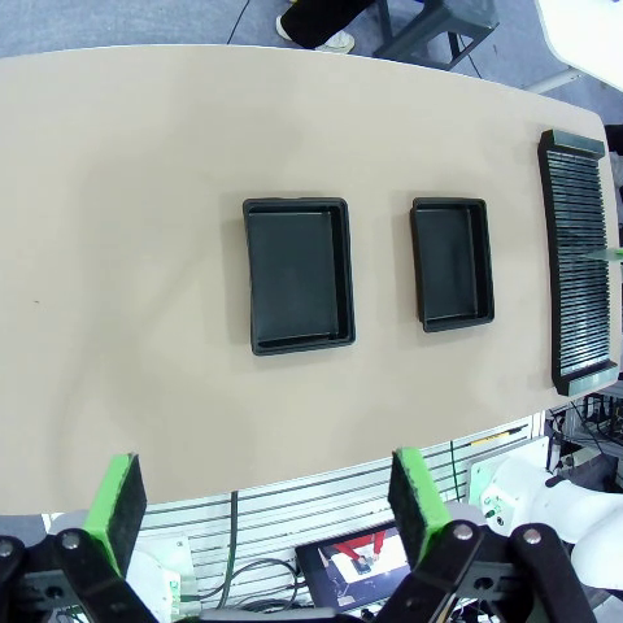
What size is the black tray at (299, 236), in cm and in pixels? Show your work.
Physical span ≈ 18.9 cm
Edges: (294, 199), (303, 349)
Span in pixels = √((303 - 294)² + (349 - 199)²) = 150 px
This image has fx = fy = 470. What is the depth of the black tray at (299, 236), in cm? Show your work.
Depth = focal length × physical span / span in pixels = 470 × 18.9 / 150 = 59.2 cm
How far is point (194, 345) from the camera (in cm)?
57.3
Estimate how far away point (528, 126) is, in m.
0.705
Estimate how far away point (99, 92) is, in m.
0.515
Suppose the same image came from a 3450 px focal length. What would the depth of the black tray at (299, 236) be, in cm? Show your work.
Depth = focal length × physical span / span in pixels = 3450 × 18.9 / 150 = 434.7 cm
